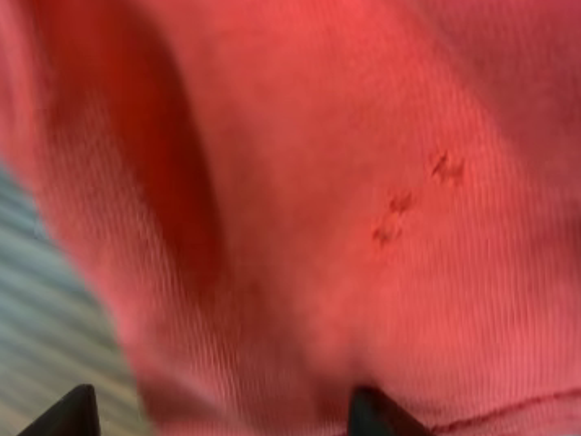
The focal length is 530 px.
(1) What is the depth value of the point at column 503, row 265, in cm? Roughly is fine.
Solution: 8
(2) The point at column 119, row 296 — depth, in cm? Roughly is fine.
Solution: 9
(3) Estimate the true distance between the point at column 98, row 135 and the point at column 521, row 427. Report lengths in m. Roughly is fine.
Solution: 0.09
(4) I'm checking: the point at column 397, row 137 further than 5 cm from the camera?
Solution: Yes.
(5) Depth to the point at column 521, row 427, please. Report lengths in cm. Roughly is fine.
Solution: 9
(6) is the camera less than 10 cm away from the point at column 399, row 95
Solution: Yes.
